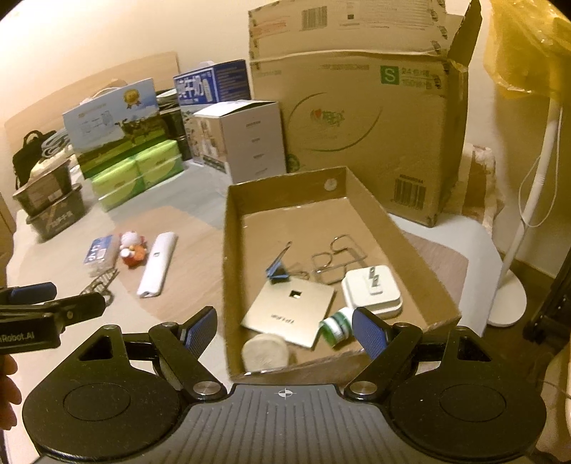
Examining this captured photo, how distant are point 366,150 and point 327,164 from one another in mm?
92

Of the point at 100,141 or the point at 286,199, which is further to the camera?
the point at 100,141

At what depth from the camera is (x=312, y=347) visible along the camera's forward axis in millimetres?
265

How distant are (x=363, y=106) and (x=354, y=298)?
287 millimetres

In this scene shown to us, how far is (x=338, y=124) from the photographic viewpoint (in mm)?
411

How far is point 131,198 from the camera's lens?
61.9 centimetres

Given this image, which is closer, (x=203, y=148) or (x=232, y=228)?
(x=232, y=228)

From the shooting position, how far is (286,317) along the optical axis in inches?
11.46

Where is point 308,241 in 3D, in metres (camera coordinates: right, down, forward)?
(0.037, -0.010, 0.403)

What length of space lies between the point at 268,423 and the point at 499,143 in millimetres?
1032

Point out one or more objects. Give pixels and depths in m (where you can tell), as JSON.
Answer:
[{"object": "small green-capped bottle", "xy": [337, 327], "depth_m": 0.253}, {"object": "white charger", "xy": [371, 292], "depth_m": 0.276}, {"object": "wire hook", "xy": [342, 266]}, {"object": "blue binder clip", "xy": [277, 271], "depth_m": 0.336}, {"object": "shallow cardboard tray", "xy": [228, 286], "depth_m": 0.287}, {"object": "flat gold square", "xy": [291, 314], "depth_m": 0.294}]

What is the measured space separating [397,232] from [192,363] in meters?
0.293

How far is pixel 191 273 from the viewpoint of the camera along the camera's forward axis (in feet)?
1.236

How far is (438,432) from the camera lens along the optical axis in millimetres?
38

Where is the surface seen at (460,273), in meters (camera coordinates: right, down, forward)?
(0.246, 0.036, 0.313)

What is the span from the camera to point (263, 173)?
0.519m

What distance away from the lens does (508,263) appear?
0.682 metres

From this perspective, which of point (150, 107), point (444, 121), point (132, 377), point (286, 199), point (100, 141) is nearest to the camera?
point (132, 377)
